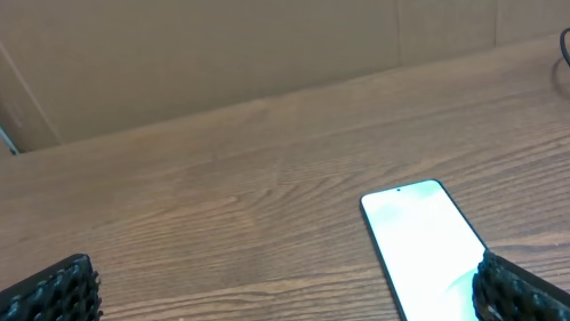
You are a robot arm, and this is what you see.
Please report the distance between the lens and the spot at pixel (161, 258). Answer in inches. 14.0 in
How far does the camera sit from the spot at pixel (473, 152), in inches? 15.0 in
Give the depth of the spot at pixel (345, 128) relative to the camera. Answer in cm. 48.0 cm
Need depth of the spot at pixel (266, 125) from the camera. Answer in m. 0.537 m
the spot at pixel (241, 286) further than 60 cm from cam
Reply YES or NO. NO
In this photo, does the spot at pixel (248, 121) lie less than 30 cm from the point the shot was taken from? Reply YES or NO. NO
